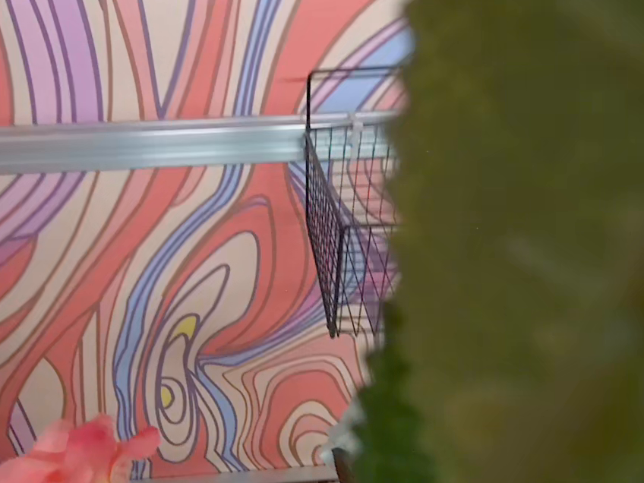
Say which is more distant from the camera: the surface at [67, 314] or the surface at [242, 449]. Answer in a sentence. Out of the surface at [67, 314] and the surface at [242, 449], the one further from the camera is the surface at [242, 449].
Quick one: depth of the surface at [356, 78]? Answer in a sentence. The picture puts the surface at [356, 78] at a depth of 46.8 cm.
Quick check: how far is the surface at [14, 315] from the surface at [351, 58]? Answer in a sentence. distance from the surface at [14, 315] to the surface at [351, 58] is roughly 43.0 cm
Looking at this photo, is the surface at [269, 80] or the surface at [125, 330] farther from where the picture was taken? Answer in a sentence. Given the surface at [269, 80] and the surface at [125, 330], the farther one from the lens is the surface at [125, 330].
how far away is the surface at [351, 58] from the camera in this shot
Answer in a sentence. The z-distance from the camera to the surface at [351, 58] is 45.9 cm.
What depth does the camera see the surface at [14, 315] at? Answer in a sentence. The camera is separated from the surface at [14, 315] by 52.1 cm.
